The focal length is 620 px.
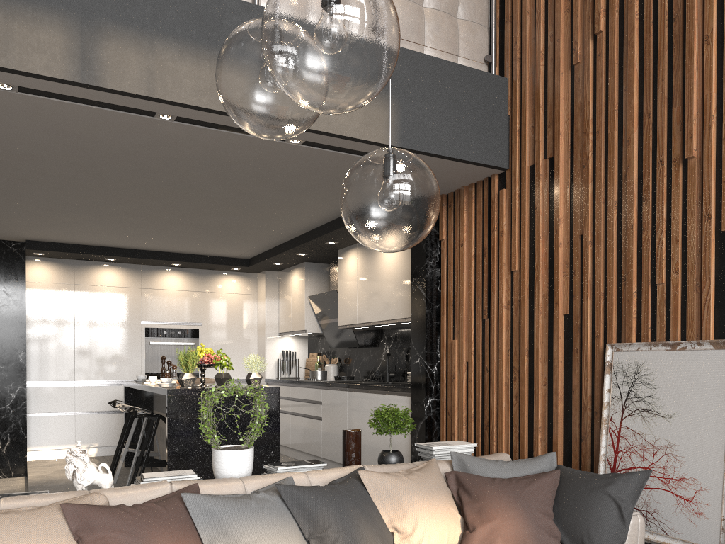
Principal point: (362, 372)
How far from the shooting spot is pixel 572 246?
369 cm

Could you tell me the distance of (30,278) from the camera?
6966 mm

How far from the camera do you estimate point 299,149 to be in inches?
148

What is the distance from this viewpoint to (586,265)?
11.7 feet

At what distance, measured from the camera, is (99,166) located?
4097 millimetres

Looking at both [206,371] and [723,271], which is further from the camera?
[206,371]

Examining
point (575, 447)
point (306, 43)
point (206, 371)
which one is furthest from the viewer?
point (206, 371)

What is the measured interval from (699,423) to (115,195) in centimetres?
431

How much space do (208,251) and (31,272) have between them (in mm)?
1964

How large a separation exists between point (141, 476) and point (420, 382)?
241 cm

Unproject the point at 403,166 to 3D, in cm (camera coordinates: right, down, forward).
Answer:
(9, -45, 136)

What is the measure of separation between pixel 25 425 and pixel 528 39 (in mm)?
6047

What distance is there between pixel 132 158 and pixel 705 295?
340 cm

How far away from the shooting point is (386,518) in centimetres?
288

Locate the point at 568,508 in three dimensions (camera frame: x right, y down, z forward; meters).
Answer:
(1.00, 0.65, 3.00)

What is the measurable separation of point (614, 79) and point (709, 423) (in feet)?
6.31

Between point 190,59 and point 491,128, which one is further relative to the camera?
point 491,128

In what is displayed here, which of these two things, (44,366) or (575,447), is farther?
(44,366)

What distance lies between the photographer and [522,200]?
4.02 metres

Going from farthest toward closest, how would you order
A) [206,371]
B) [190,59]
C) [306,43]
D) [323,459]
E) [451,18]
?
1. [206,371]
2. [323,459]
3. [451,18]
4. [190,59]
5. [306,43]

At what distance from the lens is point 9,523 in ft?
7.22

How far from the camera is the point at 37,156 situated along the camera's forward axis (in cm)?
392

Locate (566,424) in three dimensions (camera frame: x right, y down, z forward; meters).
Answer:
(1.23, 0.31, 3.74)
